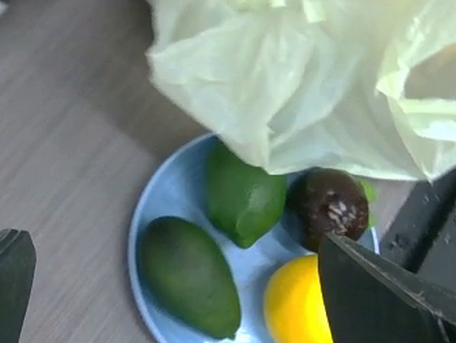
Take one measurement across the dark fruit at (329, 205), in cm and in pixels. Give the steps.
Real size ≈ 5.3 cm
Edge pixels: (298, 216), (365, 194)
Size in pixels = √((365 - 298)² + (216 - 194)²) = 71 px
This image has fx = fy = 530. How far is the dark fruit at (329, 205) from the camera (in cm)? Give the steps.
Depth = focal length × real size / size in pixels = 530 × 5.3 / 71 = 39.6 cm
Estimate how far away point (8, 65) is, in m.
0.415
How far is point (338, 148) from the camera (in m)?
0.407
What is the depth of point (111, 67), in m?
0.433
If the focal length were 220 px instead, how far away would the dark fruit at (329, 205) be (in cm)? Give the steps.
Depth = focal length × real size / size in pixels = 220 × 5.3 / 71 = 16.4 cm
